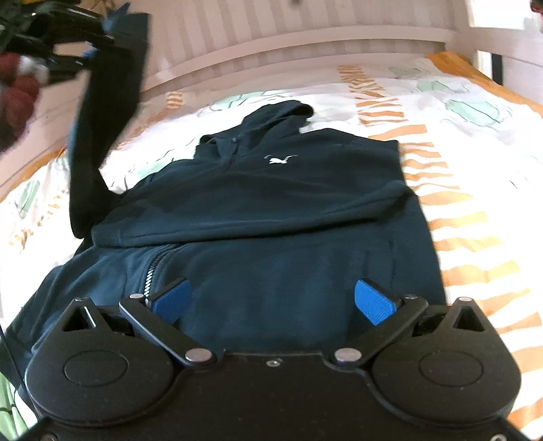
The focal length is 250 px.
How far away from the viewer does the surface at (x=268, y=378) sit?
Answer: Around 0.050 m
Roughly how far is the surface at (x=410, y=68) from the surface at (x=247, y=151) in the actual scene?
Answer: Around 0.817 m
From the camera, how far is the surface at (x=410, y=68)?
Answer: Around 0.737 m
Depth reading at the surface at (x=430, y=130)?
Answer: Around 0.310 m
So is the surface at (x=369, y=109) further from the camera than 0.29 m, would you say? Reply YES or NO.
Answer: YES
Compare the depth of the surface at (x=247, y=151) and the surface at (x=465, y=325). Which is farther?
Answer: The surface at (x=247, y=151)
